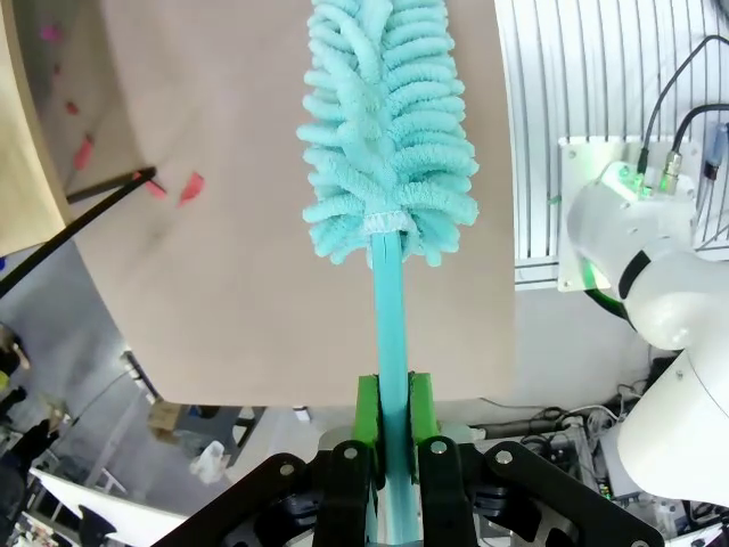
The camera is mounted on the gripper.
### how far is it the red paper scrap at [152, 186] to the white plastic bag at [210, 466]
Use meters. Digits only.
1.484

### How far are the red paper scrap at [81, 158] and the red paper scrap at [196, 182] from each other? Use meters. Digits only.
0.185

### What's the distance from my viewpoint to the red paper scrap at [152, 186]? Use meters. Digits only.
0.445

